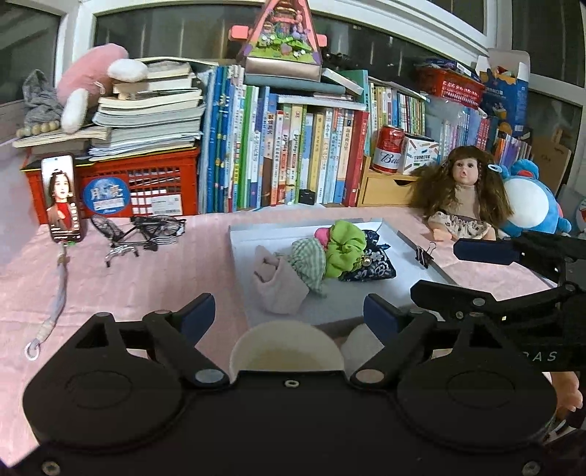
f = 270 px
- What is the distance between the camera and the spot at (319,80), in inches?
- Around 20.3 in
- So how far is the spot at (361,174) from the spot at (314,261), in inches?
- Around 14.1 in
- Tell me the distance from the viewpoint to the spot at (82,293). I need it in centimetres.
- Around 28.7 cm
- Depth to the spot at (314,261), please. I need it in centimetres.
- Around 32.7 cm
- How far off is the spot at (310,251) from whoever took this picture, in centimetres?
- Around 33.9 cm
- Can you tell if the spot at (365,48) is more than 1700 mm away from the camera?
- No
